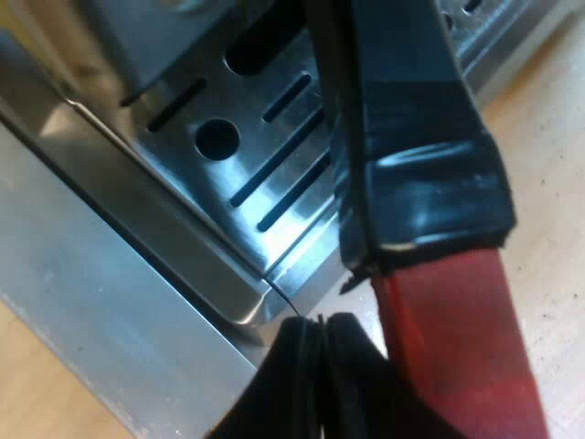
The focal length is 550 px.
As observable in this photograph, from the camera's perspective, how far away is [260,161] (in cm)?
23.2

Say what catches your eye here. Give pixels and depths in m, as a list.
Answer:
- red-ended handle (420,138): 0.092 m
- slotted metal drip tray (206,187): 0.229 m

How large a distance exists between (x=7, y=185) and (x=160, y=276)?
2.94 inches

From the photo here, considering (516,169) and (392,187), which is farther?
(516,169)

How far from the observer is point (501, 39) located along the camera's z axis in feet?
0.84

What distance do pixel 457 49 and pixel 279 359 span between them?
20.0 centimetres

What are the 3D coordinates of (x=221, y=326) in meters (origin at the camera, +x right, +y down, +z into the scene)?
(-0.032, 0.038, 0.227)

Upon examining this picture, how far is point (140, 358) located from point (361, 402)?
16.1cm

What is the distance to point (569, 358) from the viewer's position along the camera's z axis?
281mm

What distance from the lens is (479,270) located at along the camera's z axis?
8.9 centimetres

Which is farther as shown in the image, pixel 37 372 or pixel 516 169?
pixel 516 169

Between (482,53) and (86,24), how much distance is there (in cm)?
16.8

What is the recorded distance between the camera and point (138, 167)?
0.23 meters

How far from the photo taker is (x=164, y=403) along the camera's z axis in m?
0.22

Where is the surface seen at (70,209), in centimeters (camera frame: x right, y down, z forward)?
(-9.5, -1.0, 23.2)

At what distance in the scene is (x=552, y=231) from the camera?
11.61 inches

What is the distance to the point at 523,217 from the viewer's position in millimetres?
296

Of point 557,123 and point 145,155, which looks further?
point 557,123
